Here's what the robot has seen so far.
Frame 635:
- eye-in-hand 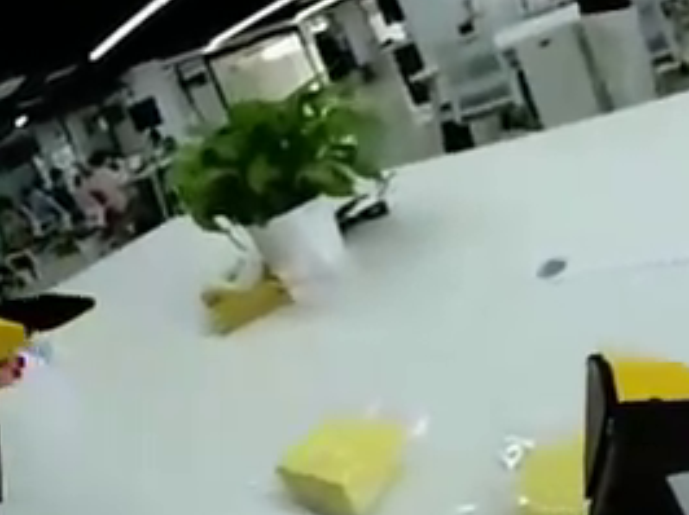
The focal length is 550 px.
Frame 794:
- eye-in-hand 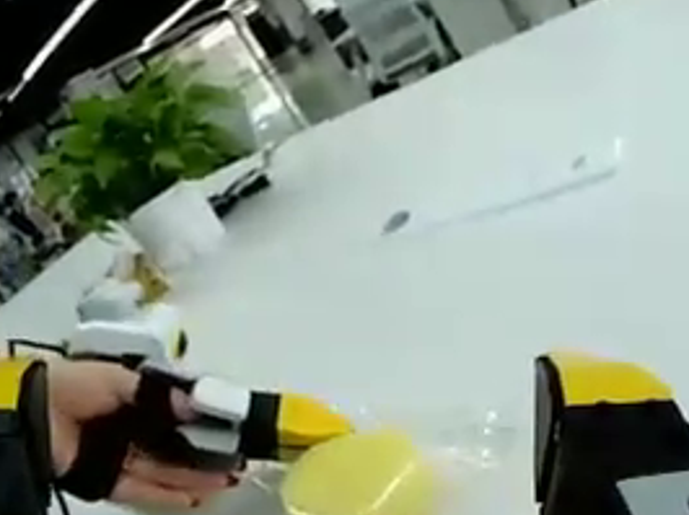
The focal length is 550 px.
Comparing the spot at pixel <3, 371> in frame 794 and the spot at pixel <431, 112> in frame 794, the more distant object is the spot at pixel <431, 112> in frame 794.
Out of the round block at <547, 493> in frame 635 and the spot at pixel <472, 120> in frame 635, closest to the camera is the round block at <547, 493> in frame 635.
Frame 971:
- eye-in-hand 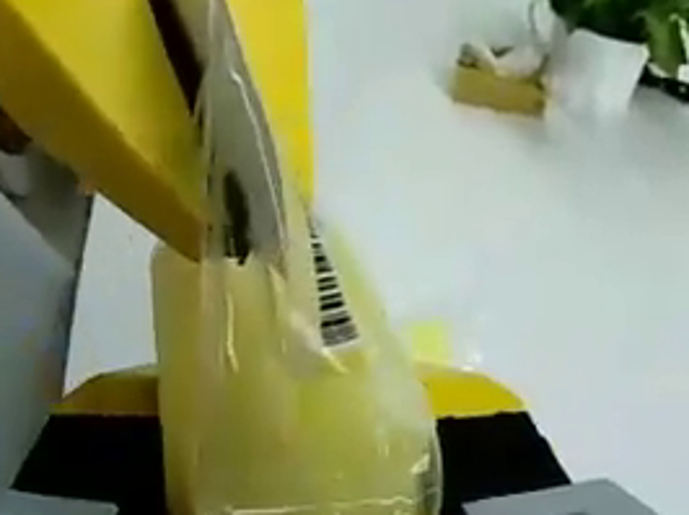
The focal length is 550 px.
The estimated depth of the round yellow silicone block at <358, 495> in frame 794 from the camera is 259 millimeters.
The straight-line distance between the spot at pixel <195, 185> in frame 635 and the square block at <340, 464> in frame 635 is 591 millimeters.
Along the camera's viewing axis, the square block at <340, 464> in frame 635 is 421 millimeters out.
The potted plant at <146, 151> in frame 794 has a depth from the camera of 801 millimeters.
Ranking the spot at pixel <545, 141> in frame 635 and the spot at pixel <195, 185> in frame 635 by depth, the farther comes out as the spot at pixel <545, 141> in frame 635.
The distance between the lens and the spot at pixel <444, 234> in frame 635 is 887 millimeters.
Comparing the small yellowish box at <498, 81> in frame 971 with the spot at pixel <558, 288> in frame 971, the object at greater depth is the small yellowish box at <498, 81> in frame 971.
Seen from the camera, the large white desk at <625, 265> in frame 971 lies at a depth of 519 millimeters.
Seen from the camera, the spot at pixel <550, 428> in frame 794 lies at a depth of 96 millimeters.
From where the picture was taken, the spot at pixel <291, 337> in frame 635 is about 763 millimeters away.
